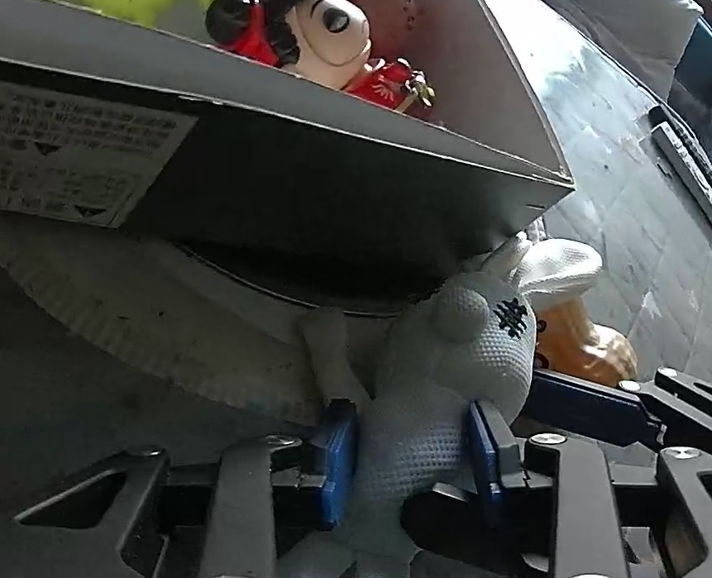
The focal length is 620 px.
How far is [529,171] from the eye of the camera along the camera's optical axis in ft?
0.63

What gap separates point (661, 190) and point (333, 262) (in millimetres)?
416

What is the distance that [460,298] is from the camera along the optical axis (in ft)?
0.52

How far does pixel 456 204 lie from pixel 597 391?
0.08 meters

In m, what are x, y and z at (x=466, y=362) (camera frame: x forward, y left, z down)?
(0.155, -0.028, 0.019)

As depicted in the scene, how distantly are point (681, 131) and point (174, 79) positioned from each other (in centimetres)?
66.7

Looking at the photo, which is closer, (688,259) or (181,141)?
(181,141)

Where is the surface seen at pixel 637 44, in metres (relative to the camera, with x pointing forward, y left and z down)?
(1.792, -0.934, -0.824)

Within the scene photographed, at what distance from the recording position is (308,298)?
208 mm

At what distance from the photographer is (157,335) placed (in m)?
0.17

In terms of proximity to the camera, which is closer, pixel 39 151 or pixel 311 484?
pixel 311 484

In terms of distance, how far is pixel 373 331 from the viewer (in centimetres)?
21.6

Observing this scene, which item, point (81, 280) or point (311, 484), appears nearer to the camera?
point (311, 484)

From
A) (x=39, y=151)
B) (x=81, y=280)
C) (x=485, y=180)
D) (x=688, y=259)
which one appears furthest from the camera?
(x=688, y=259)

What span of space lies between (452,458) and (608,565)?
77mm

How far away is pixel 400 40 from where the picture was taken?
0.26 m

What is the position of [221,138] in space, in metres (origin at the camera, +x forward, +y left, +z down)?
(0.135, 0.031, -0.034)

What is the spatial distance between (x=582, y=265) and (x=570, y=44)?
17.42 inches

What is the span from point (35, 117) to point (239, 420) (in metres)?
0.10

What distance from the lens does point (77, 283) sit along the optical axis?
158 millimetres

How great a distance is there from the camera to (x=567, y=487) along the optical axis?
0.09 metres

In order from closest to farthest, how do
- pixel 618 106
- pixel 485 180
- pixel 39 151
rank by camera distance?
pixel 39 151 < pixel 485 180 < pixel 618 106

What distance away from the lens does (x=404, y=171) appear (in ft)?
0.55
